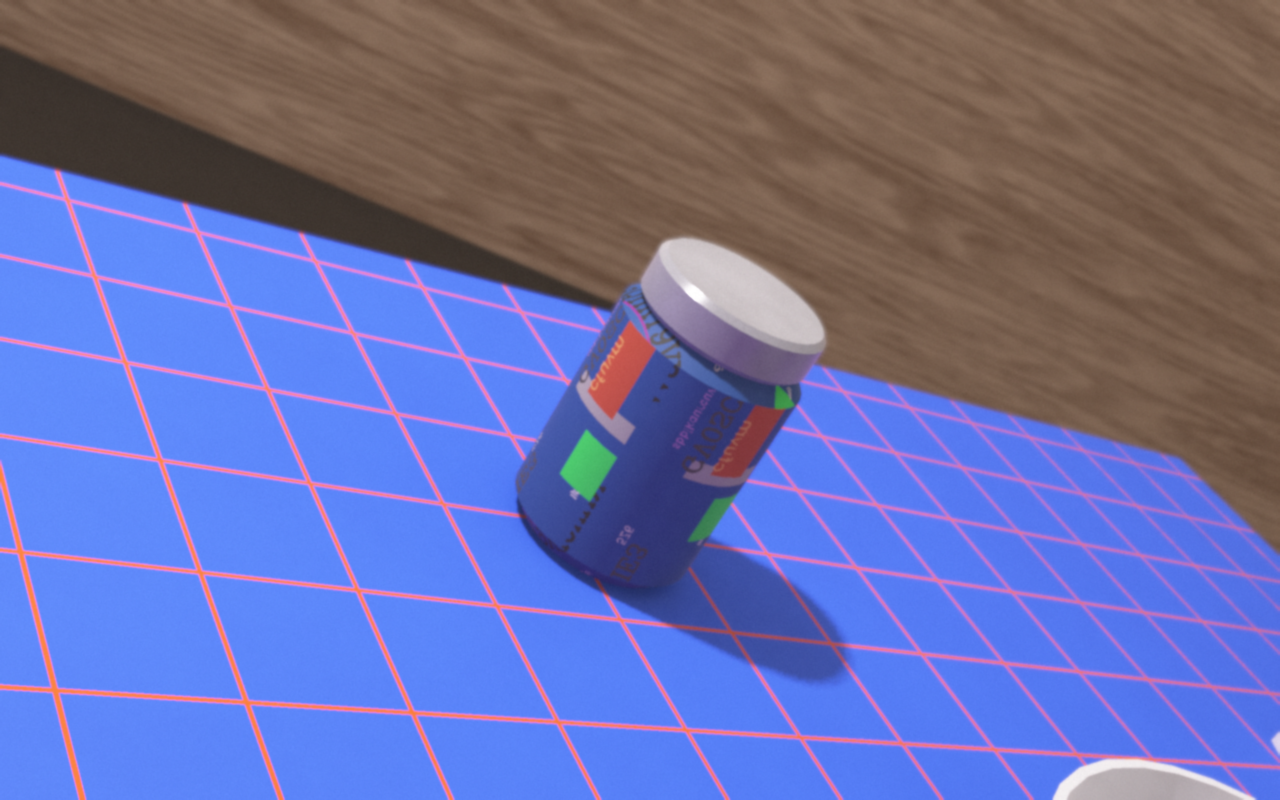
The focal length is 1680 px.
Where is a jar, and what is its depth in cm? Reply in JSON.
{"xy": [668, 415], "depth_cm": 47.8}
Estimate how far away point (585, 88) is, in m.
3.102
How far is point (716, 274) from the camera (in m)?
0.490
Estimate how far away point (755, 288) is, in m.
0.498
